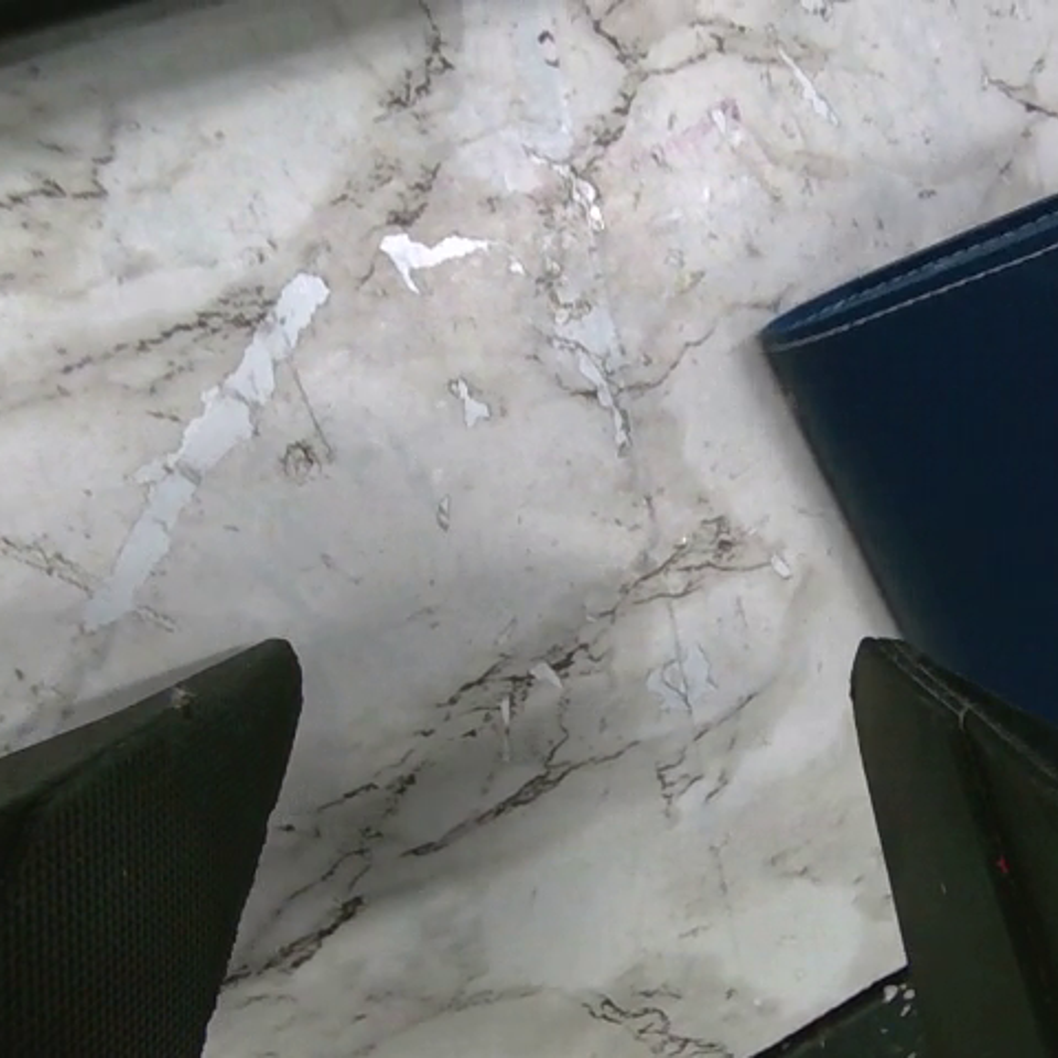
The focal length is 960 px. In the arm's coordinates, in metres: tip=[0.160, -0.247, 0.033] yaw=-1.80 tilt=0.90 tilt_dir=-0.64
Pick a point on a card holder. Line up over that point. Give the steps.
Card holder: pixel (1030, 391)
Going straight down, the gripper lands at: (514, 634)
Gap right in the picture ~ 0.079 m
Gap up in the picture ~ 0.044 m
Picture right, in the arm's axes = (cos(yaw), sin(yaw)) = (cos(-1.80), sin(-1.80)) = (-0.227, -0.974)
Picture up, in the arm's axes = (-sin(yaw), cos(yaw)) = (0.974, -0.227)
Move = gap right * picture right + gap up * picture up = 0.079 * (-0.227, -0.974) + 0.044 * (0.974, -0.227) = (0.025, -0.087) m
New position = tip + move = (0.160, -0.247) + (0.025, -0.087) = (0.185, -0.334) m
Length of the move = sqrt(0.025**2 + (-0.087)**2) = 0.091 m
Lined up before moving (within 0.02 m)? 0.091 >= 0.02, so no
